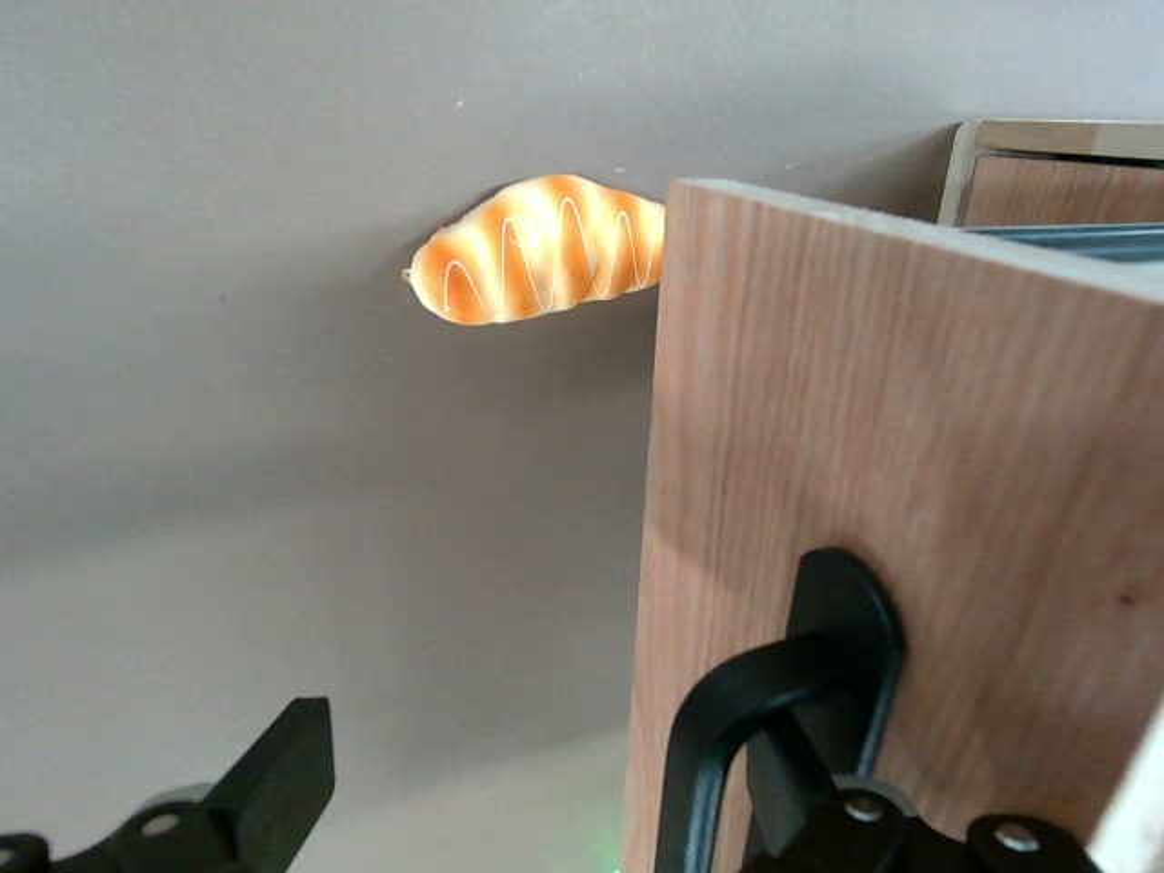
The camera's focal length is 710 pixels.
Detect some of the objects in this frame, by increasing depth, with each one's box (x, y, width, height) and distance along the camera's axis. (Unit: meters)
- wooden drawer: [622, 182, 542, 691], 0.112 m
- bread roll: [404, 175, 260, 151], 0.314 m

